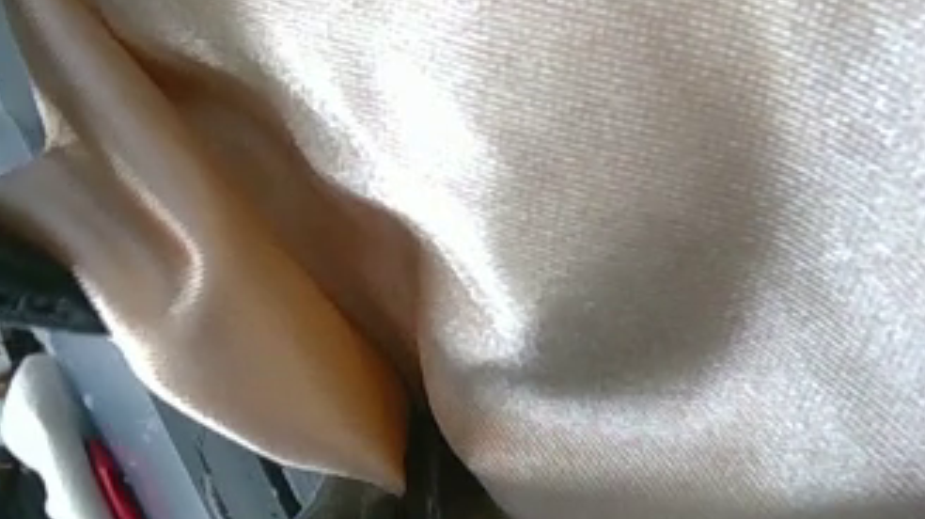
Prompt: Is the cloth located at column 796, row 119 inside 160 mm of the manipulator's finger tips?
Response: Yep.

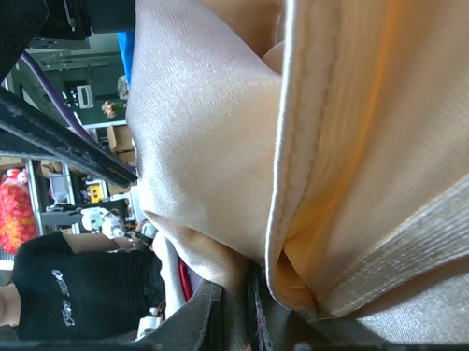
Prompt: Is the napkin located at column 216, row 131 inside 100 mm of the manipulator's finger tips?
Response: Yep.

